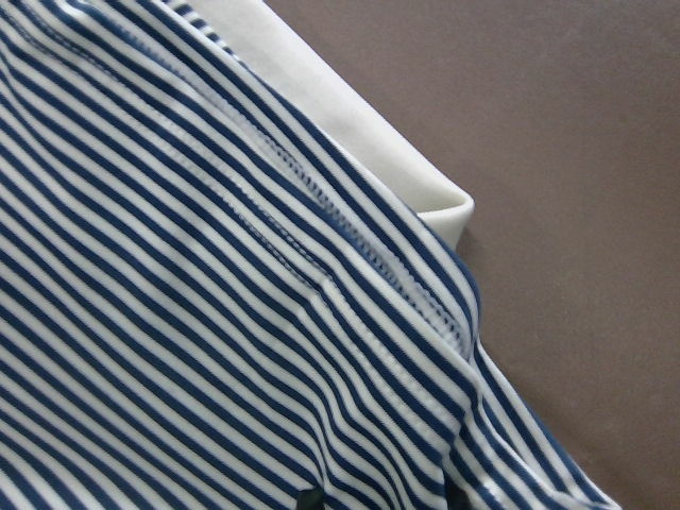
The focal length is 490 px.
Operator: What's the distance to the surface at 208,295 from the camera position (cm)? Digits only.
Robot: 15.4
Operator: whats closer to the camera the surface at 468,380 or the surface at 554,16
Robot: surface at 468,380
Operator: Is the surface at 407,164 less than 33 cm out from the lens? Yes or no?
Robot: Yes.
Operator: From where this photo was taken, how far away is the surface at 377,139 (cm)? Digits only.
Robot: 15.7
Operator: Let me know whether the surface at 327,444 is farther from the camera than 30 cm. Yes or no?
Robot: No.
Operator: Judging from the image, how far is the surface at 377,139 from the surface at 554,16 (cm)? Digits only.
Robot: 8.2
